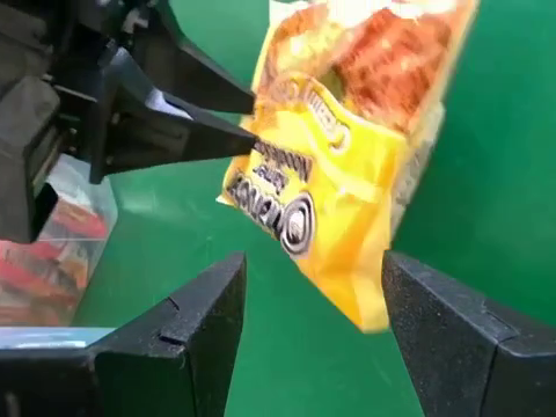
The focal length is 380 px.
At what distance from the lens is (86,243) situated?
45.5 centimetres

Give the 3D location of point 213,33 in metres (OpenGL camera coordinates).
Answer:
(-0.058, 0.160, -0.346)

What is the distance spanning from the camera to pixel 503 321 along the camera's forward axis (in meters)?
0.065

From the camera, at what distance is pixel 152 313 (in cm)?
7.0

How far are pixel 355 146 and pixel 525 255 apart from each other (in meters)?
0.071

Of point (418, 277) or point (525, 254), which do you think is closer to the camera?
point (418, 277)

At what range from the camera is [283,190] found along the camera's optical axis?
0.523 ft

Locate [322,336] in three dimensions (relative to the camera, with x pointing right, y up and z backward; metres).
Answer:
(0.023, -0.065, -0.191)

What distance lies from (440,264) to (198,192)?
21.0 cm

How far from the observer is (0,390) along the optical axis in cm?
3.6

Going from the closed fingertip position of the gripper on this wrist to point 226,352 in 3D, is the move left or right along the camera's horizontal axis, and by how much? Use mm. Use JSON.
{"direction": "left", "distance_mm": 24}

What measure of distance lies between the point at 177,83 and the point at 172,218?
14.5 centimetres

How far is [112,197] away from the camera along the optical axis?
457 mm

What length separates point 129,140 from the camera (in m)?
0.173

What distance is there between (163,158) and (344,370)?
0.132 metres

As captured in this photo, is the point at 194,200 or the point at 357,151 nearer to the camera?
the point at 357,151

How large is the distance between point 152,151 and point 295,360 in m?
0.130

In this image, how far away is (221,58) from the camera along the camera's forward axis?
325 millimetres

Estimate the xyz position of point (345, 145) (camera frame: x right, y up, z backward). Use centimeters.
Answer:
(2.4, 2.2, -13.3)

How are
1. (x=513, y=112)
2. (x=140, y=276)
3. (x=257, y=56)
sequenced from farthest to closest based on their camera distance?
(x=140, y=276) → (x=257, y=56) → (x=513, y=112)

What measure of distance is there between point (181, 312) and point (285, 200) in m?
0.092

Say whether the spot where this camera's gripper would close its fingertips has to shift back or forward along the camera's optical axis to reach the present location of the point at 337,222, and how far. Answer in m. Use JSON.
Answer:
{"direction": "forward", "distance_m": 0.024}

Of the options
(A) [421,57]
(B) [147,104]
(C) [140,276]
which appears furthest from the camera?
(C) [140,276]

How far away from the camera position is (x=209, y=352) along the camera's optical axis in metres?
0.069

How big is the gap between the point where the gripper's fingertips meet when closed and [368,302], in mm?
35

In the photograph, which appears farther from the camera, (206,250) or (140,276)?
(140,276)

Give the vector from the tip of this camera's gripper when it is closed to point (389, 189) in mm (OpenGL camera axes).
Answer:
(23, 25, -15)
